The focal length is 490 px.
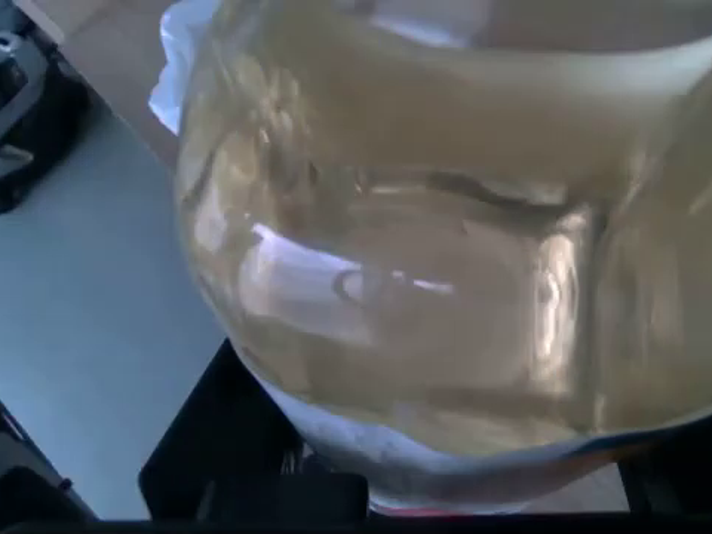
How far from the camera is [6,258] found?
1901 millimetres

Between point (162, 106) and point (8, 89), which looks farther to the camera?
point (8, 89)

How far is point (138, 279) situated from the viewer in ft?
5.396

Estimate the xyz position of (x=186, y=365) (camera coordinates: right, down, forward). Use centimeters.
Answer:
(-47.7, 28.1, 143.1)

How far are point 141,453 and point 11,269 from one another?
974 mm

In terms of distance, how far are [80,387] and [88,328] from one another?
19.3 cm

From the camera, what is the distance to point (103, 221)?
183.4cm

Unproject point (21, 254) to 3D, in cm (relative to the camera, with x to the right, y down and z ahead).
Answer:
(-121.7, -4.7, 188.8)

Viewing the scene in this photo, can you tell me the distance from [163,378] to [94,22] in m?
0.923

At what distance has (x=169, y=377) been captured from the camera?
143.1 cm

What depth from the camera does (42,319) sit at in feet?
5.568

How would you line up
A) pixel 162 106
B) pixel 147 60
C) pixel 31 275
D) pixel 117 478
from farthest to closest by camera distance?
pixel 31 275
pixel 117 478
pixel 147 60
pixel 162 106

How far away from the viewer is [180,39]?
0.620 meters

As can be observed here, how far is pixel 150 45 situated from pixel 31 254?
4.401 feet

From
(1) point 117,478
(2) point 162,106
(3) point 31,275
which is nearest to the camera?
(2) point 162,106

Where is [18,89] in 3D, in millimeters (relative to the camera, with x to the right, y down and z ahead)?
(-1296, -688, 1989)

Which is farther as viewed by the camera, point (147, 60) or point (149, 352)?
point (149, 352)

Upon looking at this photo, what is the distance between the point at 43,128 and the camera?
2074 millimetres

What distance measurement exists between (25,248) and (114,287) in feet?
1.660

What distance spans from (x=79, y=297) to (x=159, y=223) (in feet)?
1.148

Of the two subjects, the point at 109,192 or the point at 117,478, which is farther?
the point at 109,192

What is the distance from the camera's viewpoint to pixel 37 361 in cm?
161.8

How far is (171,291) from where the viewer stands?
1579 millimetres
